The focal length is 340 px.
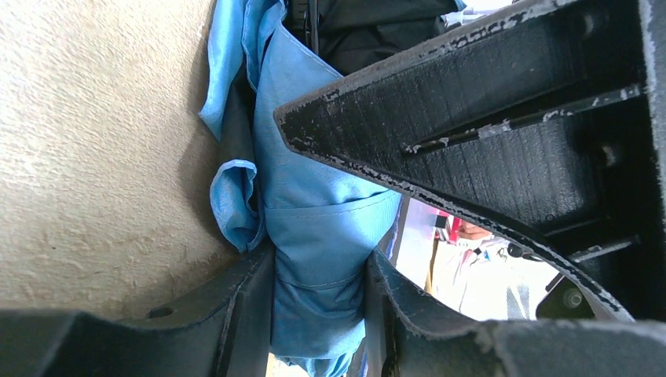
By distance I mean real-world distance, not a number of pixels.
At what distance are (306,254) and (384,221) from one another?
0.100 ft

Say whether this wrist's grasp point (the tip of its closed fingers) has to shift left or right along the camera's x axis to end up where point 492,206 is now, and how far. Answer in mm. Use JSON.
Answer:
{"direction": "right", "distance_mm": 46}

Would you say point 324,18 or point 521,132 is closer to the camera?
point 521,132

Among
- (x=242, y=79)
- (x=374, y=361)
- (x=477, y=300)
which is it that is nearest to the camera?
(x=374, y=361)

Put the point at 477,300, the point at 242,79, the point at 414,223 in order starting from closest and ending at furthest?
the point at 242,79
the point at 414,223
the point at 477,300

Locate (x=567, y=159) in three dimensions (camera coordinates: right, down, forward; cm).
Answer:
(5.3, -0.8, 7.8)

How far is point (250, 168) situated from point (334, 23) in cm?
6.8

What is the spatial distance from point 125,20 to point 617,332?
0.106 metres

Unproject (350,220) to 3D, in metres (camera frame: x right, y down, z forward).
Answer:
(0.004, 0.010, 0.113)

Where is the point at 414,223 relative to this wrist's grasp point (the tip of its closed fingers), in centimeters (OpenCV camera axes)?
(12.1, 2.3, 35.5)

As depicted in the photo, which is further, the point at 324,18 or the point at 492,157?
the point at 324,18

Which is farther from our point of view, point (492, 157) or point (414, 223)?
point (414, 223)

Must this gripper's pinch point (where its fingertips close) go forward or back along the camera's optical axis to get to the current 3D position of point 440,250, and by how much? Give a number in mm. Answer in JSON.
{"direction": "forward", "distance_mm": 984}

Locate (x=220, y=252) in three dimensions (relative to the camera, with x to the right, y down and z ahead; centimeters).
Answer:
(-4.4, 2.3, 12.4)

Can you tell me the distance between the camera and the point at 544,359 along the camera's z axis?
31 mm

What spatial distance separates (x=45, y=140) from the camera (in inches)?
2.68

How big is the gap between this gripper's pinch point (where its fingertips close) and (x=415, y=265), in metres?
0.491

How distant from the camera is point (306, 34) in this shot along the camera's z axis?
0.395 ft

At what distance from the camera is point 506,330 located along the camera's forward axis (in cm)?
3.3

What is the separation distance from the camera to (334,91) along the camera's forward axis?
78 millimetres

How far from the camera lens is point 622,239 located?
3.11 inches

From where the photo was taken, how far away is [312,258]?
0.116 m

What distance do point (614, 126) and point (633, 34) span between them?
1.9cm

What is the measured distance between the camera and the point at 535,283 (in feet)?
3.481

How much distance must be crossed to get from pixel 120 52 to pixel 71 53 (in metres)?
0.011

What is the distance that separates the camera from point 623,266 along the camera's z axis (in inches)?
3.22
